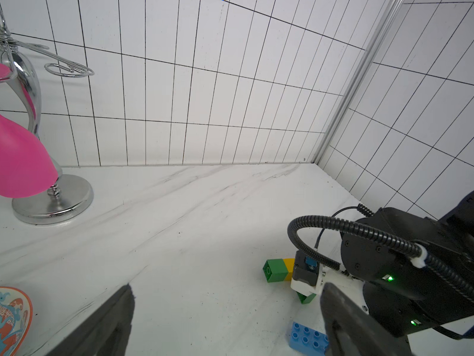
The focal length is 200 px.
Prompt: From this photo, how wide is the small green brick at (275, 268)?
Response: Roughly 4.8 cm

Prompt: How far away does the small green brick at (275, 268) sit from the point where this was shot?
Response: Roughly 41.4 cm

